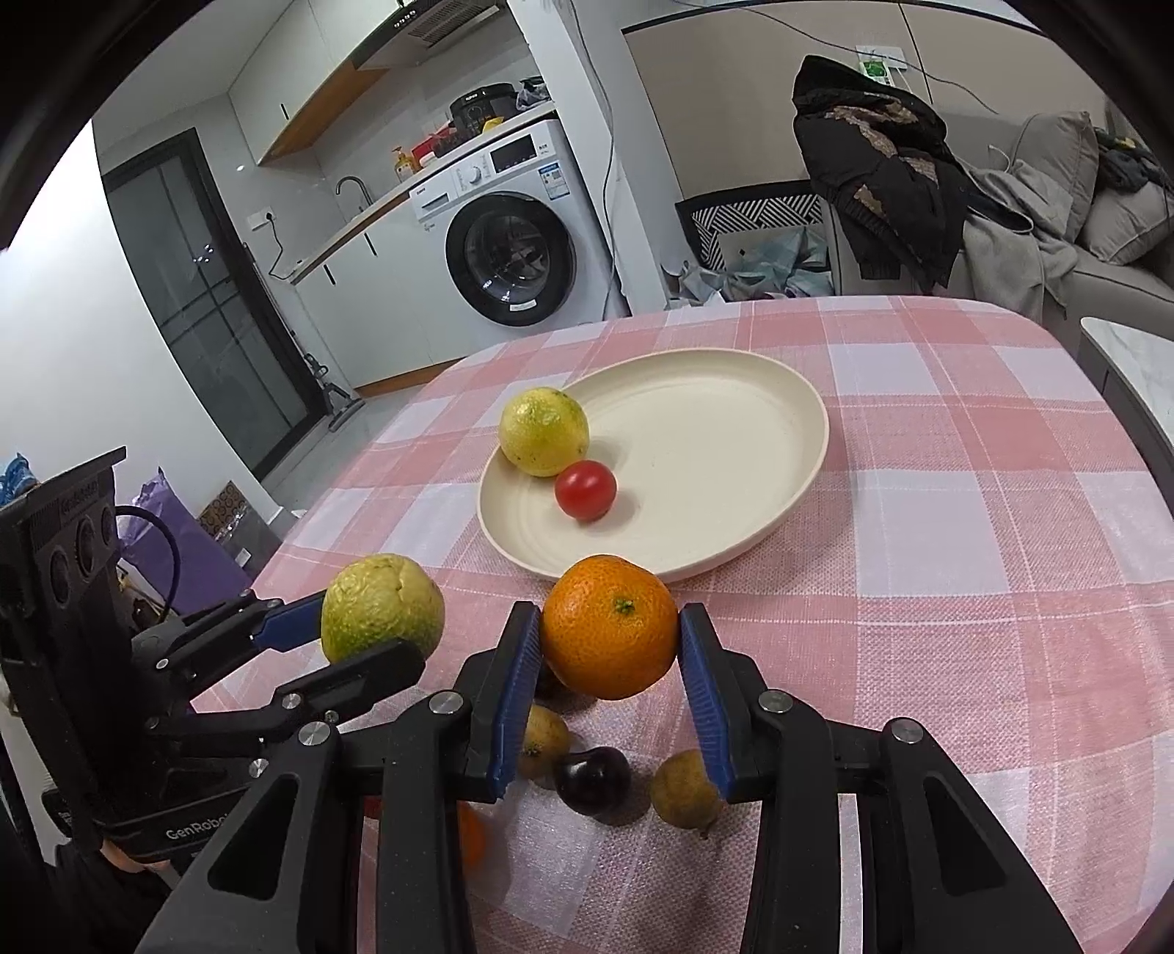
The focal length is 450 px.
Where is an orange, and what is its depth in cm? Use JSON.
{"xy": [608, 635], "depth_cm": 10.9}
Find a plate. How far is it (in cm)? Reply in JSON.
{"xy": [734, 456], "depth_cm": 23.8}
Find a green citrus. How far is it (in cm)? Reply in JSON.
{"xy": [382, 609], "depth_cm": 13.8}
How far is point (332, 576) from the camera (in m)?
0.292
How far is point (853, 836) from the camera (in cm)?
9.2
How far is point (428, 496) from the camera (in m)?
0.324
